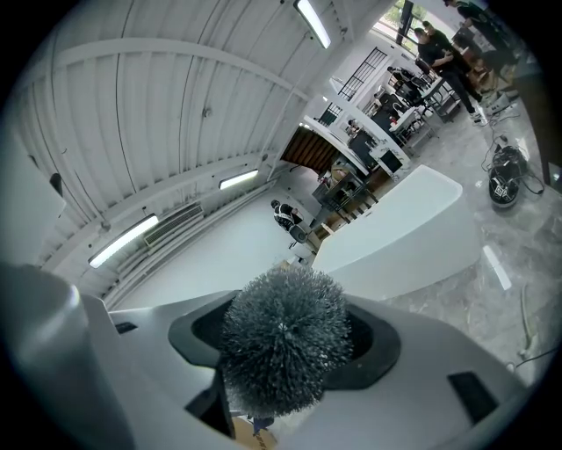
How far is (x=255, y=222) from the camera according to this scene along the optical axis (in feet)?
11.969

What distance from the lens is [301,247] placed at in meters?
3.383

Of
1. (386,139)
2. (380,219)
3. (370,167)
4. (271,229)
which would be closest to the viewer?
(380,219)

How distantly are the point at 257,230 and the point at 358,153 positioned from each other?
128.27 inches

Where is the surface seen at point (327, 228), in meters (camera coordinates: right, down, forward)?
(0.566, 0.047, 1.616)

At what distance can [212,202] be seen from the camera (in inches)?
114.11

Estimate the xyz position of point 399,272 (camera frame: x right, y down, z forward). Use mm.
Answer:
(848, 337, 739)

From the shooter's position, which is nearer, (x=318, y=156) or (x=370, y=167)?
(x=370, y=167)

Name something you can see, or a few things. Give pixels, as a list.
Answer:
- toilet brush (283, 350)

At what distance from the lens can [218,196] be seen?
290.6 centimetres

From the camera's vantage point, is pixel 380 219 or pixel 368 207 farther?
pixel 368 207

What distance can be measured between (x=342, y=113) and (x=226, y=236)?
778.6 centimetres

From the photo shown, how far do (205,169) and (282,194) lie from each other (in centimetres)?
304.7

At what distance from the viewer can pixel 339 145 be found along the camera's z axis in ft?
9.611

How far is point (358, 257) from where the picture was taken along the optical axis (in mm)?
893

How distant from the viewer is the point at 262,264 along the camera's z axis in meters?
3.148

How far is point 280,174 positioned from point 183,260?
420.0cm

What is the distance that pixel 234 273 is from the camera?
2742mm
